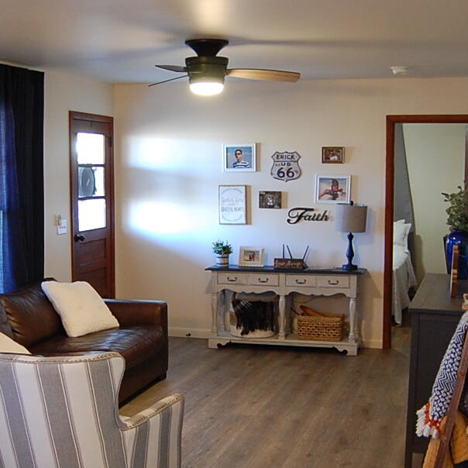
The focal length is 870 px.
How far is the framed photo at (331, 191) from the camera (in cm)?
791.8
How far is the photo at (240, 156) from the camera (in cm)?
817.0
